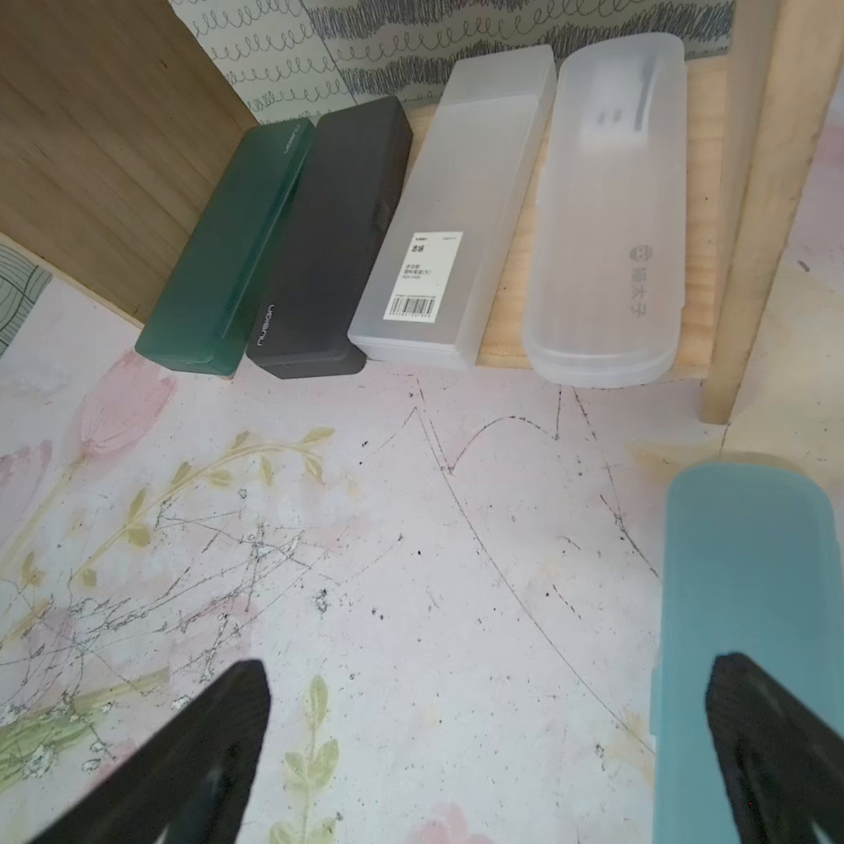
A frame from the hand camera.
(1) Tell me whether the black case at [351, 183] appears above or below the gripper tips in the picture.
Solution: above
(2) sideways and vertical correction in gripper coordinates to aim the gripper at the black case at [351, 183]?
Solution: left 90 mm, up 75 mm
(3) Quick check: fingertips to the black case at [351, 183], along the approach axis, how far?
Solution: 278 mm
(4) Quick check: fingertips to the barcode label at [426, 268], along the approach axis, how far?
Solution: 201 mm
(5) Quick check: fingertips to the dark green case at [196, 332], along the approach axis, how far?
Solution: 231 mm
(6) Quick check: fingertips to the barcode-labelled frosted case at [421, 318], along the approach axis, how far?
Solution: 178 mm
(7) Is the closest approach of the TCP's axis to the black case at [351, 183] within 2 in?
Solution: no
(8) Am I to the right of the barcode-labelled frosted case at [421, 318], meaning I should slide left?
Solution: yes
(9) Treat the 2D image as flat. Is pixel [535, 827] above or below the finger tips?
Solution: below
